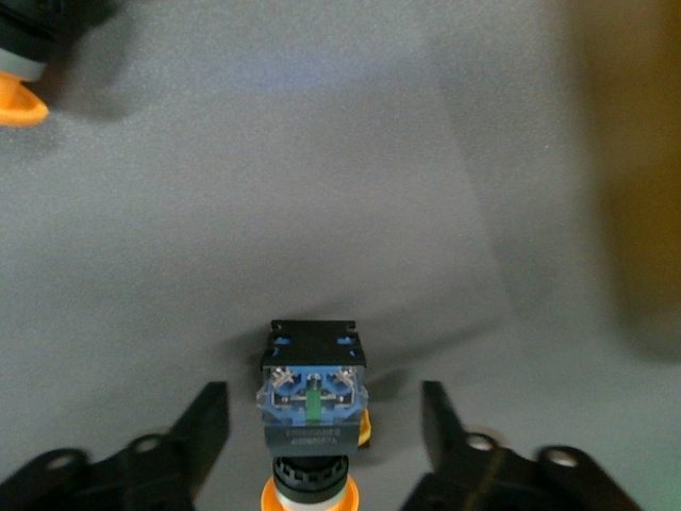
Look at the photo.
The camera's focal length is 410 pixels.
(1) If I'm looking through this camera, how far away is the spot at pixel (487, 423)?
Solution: Depth: 7.3 inches.
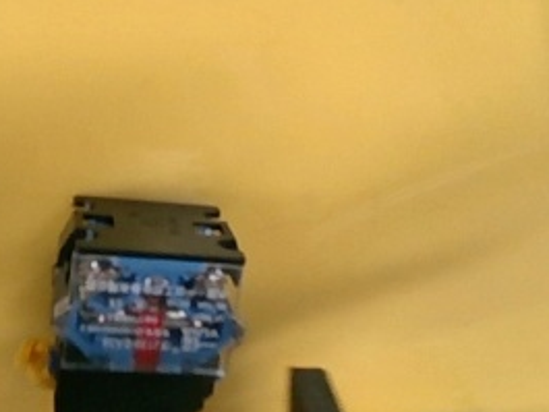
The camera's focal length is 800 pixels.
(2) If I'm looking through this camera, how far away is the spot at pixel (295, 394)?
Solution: Depth: 6.0 inches.
